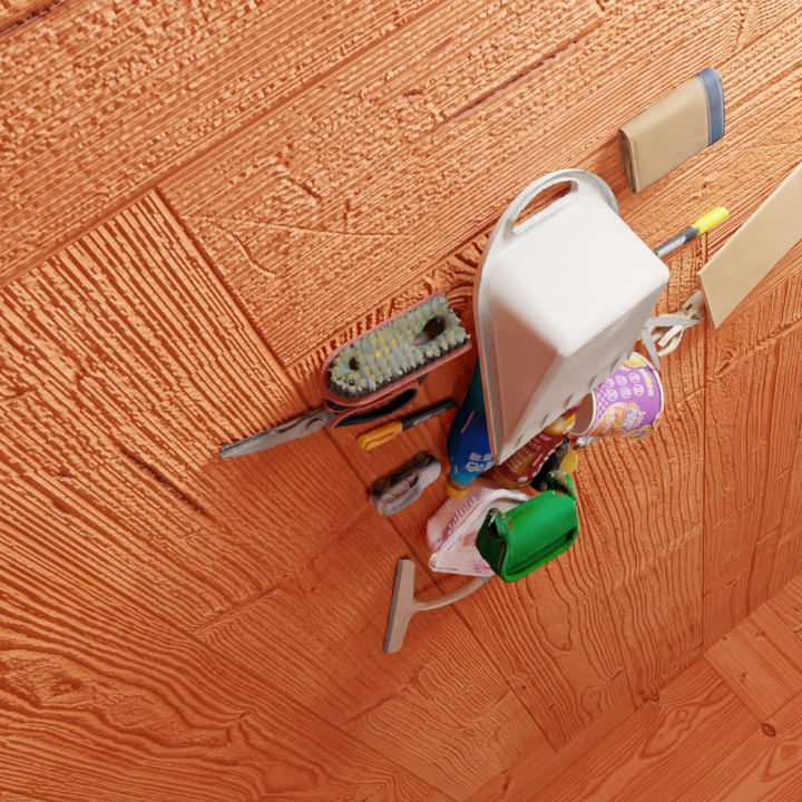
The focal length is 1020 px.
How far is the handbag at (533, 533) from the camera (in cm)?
126.6
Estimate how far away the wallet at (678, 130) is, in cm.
100.8
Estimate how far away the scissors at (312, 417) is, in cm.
97.4
